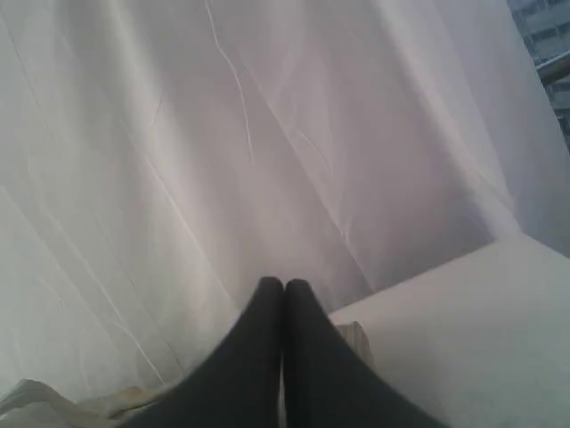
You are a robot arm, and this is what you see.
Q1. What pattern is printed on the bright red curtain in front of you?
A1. The hanging curtain-like sheet is pale and whitish, not bright red, and it has no printed pattern.

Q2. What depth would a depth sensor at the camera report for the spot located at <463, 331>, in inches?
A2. 21.3 inches

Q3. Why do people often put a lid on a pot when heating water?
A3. A lid traps heat and steam, so the water boils faster.

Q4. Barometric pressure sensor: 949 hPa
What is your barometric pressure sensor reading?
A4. The barometric pressure sensor reads 949 hPa.

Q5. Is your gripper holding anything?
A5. Nothing that can be seen

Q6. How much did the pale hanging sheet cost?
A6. Can't tell from the photo

